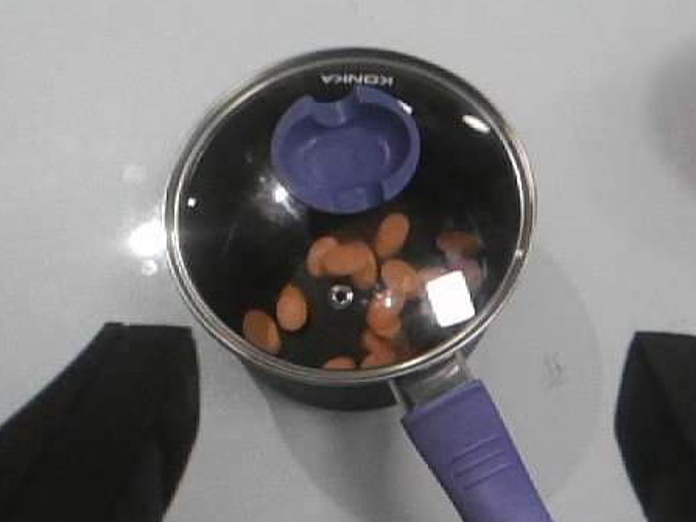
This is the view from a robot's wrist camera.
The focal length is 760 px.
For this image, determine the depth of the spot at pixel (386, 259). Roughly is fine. 42 centimetres
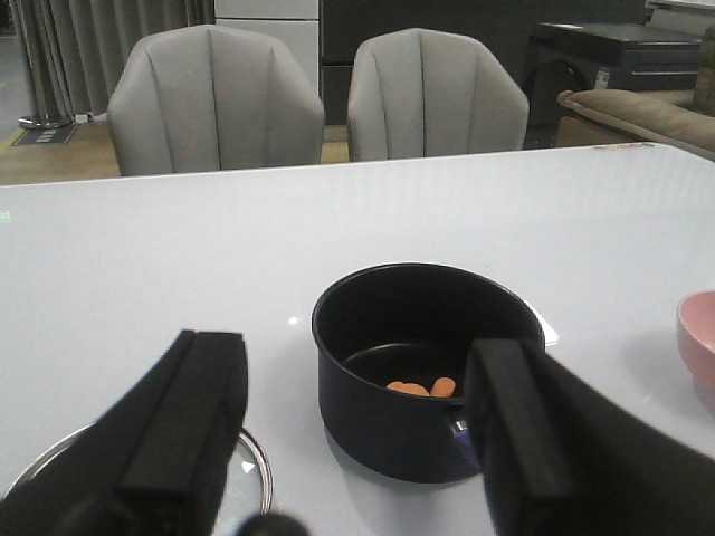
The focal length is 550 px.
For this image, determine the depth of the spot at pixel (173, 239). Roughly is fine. 69 centimetres
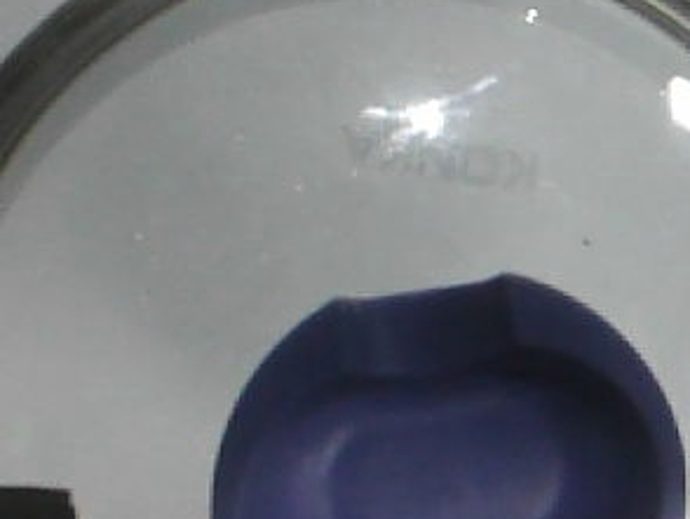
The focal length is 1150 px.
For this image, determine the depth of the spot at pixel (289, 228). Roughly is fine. 20 centimetres
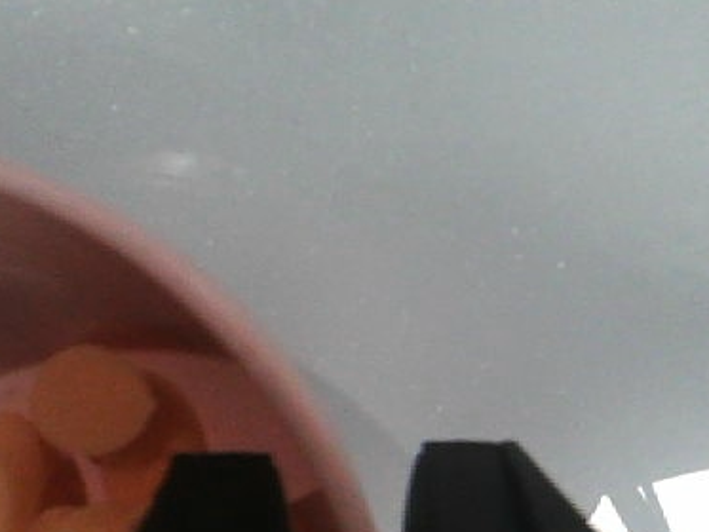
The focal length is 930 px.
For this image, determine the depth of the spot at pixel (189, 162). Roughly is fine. 16 centimetres
